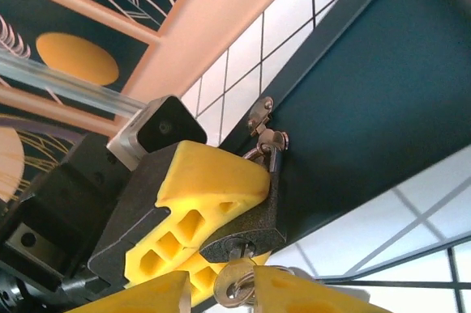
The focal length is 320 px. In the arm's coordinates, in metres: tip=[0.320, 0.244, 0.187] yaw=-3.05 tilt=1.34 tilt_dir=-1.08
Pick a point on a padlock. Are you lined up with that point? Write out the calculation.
Padlock: pixel (254, 213)
Going straight down, the gripper lands: right of the picture
Error right in the picture ≈ 0.006 m (measured in the arm's xy plane; from this camera angle, the point appears left of the landing spot)
Error up in the picture ≈ 0.025 m
Picture right, in the arm's axes = (cos(yaw), sin(yaw)) = (cos(-3.05), sin(-3.05)) = (-0.996, -0.091)
Picture up, in the arm's axes = (-sin(yaw), cos(yaw)) = (0.091, -0.996)
Move = error right × picture right + error up × picture up = 0.006 × (-0.996, -0.091) + 0.025 × (0.091, -0.996) = (-0.004, -0.025) m
Goal = tip + move = (0.320, 0.244) + (-0.004, -0.025) = (0.316, 0.219) m
Length of the move = √((-0.004)² + (-0.025)²) = 0.025 m
Lined up (within 0.02 m)? 0.025 ≥ 0.02, so no
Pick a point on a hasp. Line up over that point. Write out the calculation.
Hasp: pixel (263, 120)
Going straight down, the gripper lands: right of the picture
Error right in the picture ≈ 0.002 m
Error up in the picture ≈ 0.080 m
Picture right, in the arm's axes = (cos(yaw), sin(yaw)) = (cos(-3.05), sin(-3.05)) = (-0.996, -0.091)
Picture up, in the arm's axes = (-sin(yaw), cos(yaw)) = (0.091, -0.996)
Move = error right × picture right + error up × picture up = 0.002 × (-0.996, -0.091) + 0.080 × (0.091, -0.996) = (0.005, -0.080) m
Goal = tip + move = (0.320, 0.244) + (0.005, -0.080) = (0.325, 0.164) m
Length of the move = √(0.005² + (-0.080)²) = 0.080 m
Lined up to begin with (within 0.02 m)? 0.080 ≥ 0.02, so no
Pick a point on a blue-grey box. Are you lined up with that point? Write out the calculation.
Blue-grey box: pixel (374, 84)
Going straight down, the gripper lands: right of the picture
Error right in the picture ≈ 0.050 m (measured in the arm's xy plane; from this camera angle, the point appears left of the landing spot)
Error up in the picture ≈ 0.058 m
Picture right, in the arm's axes = (cos(yaw), sin(yaw)) = (cos(-3.05), sin(-3.05)) = (-0.996, -0.091)
Picture up, in the arm's axes = (-sin(yaw), cos(yaw)) = (0.091, -0.996)
Move = error right × picture right + error up × picture up = 0.050 × (-0.996, -0.091) + 0.058 × (0.091, -0.996) = (-0.045, -0.062) m
Goal = tip + move = (0.320, 0.244) + (-0.045, -0.062) = (0.275, 0.182) m
Length of the move = √((-0.045)² + (-0.062)²) = 0.077 m
Lined up (within 0.02 m)? 0.077 ≥ 0.02, so no
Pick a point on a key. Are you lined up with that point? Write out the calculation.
Key: pixel (236, 283)
Going straight down, the gripper lands: right of the picture
Error right in the picture ≈ -0.002 m
Error up in the picture ≈ 0.003 m
Picture right, in the arm's axes = (cos(yaw), sin(yaw)) = (cos(-3.05), sin(-3.05)) = (-0.996, -0.091)
Picture up, in the arm's axes = (-sin(yaw), cos(yaw)) = (0.091, -0.996)
Move = error right × picture right + error up × picture up = -0.002 × (-0.996, -0.091) + 0.003 × (0.091, -0.996) = (0.002, -0.003) m
Goal = tip + move = (0.320, 0.244) + (0.002, -0.003) = (0.322, 0.241) m
Length of the move = √(0.002² + (-0.003)²) = 0.004 m
Lined up (within 0.02 m)? 0.004 < 0.02, so yes
